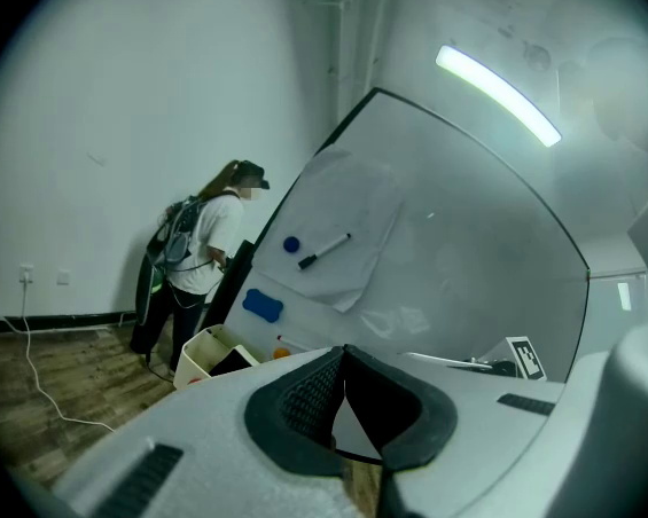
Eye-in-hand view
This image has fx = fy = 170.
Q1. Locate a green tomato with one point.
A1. can't see any green tomato

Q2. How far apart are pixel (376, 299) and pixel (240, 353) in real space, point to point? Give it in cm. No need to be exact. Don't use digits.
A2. twenty-four centimetres

